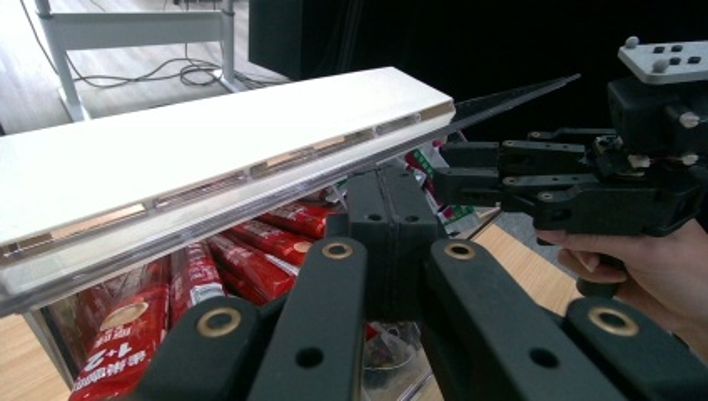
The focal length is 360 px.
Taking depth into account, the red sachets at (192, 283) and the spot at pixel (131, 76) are 89 in apart.
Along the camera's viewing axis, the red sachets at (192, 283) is 6 in out.
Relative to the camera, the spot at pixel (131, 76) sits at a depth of 77 in.
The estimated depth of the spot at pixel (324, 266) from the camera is 3 in.
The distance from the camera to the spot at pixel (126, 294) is 6 in.
